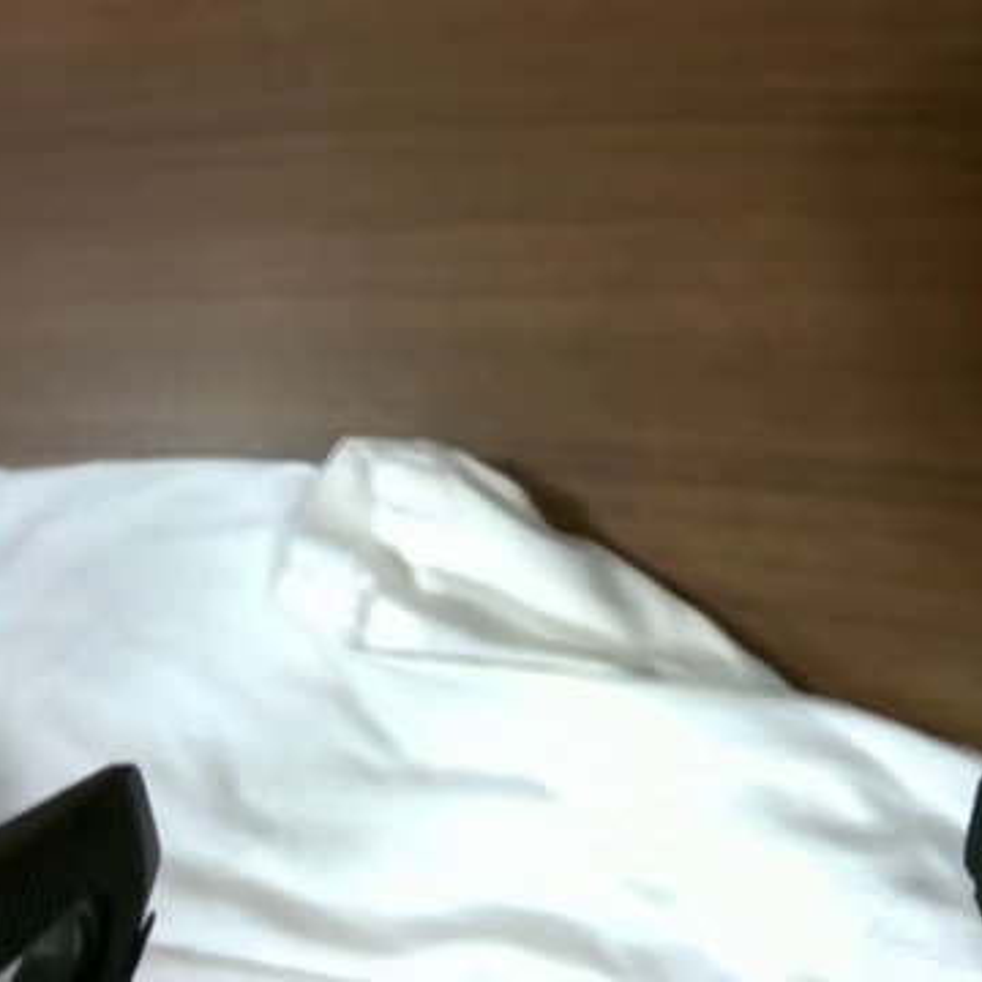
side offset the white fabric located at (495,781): 29 mm left
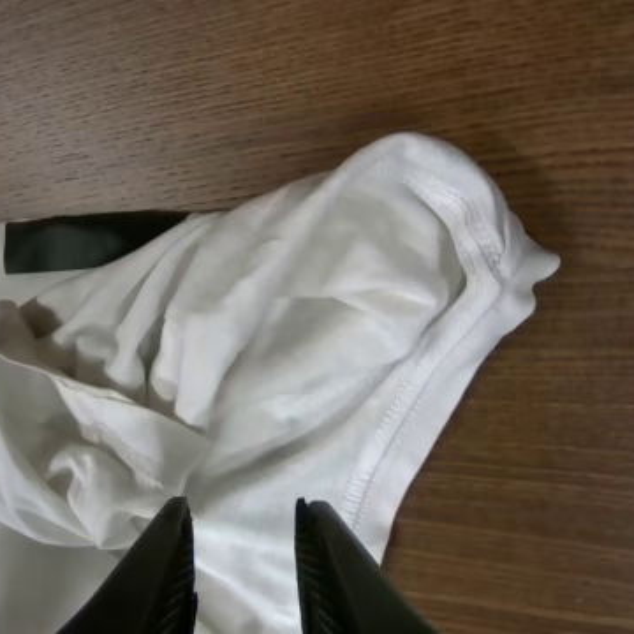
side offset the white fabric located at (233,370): 9 mm left
